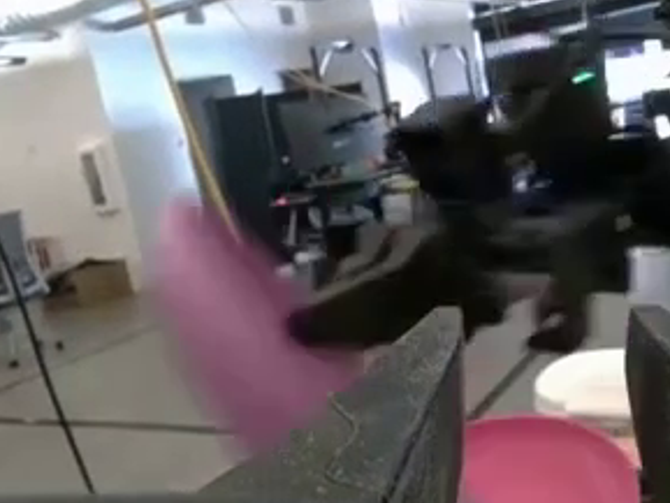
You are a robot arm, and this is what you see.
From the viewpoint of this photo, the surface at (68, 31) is 6.14 m away.
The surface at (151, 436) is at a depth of 3.61 m.
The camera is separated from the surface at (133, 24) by 6.14 m.
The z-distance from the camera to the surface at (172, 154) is 6.24 m.
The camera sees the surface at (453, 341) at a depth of 0.09 m.
